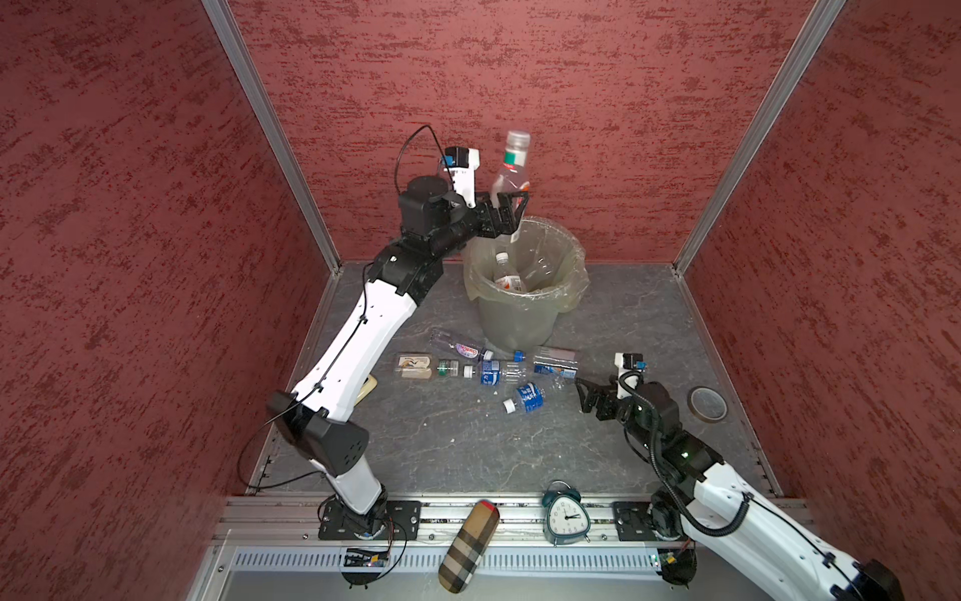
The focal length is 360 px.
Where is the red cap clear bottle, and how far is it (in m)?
(538, 268), 0.972 m
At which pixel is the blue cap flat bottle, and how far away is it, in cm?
(563, 361), 99.6 cm
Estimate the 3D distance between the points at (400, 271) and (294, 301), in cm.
71.8
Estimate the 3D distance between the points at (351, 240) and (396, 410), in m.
0.606
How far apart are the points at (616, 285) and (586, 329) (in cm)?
21.1
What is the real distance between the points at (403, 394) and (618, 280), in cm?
76.0
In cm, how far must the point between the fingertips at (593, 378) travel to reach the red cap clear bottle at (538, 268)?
31.9
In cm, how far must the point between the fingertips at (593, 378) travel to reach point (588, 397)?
10.2
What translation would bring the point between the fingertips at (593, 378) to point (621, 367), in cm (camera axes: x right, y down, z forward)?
2.8, -4.3, -10.0
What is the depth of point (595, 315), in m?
1.112
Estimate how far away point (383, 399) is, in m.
0.937
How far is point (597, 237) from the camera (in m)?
1.180
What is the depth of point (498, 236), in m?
0.600
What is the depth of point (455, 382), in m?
0.965
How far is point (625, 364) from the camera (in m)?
0.722
